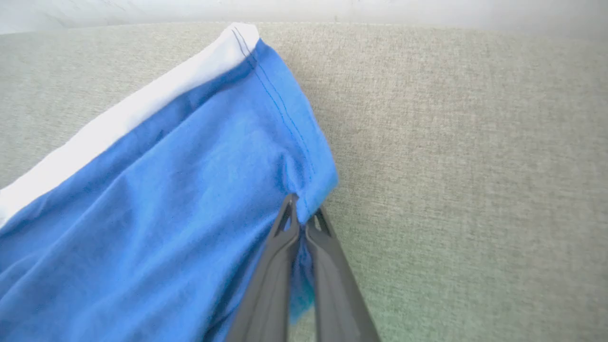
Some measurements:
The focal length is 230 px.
From the camera, how far is the point at column 526, row 262 in millimeters?
Answer:
about 110 millimeters
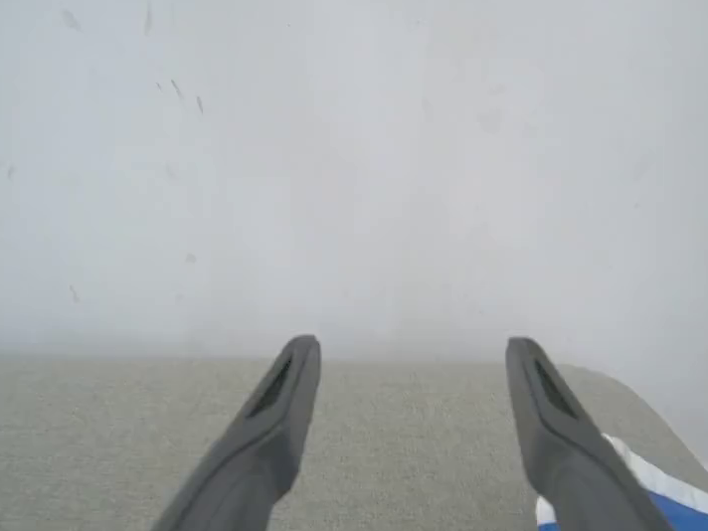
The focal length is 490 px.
From the camera, how far is the point at column 635, row 346 in millimeters?
Answer:
about 575 millimeters
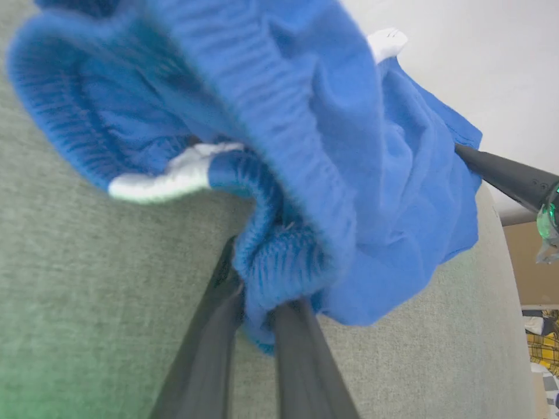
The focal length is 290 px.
From the camera, how far is the point at column 386, row 394 in millimeters?
Answer:
about 145 millimeters
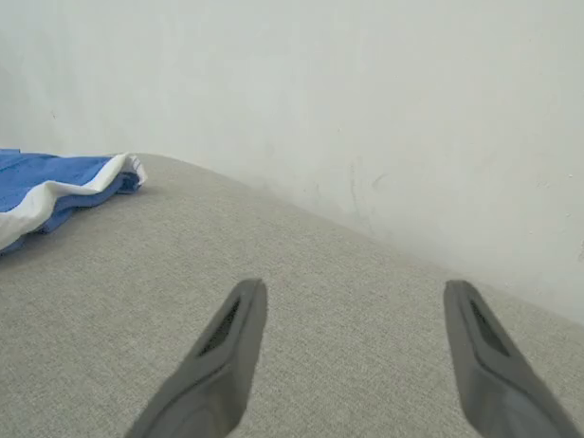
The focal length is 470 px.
From the camera, how far is the point at column 370, row 274 in millimeters?
Answer:
about 333 millimeters
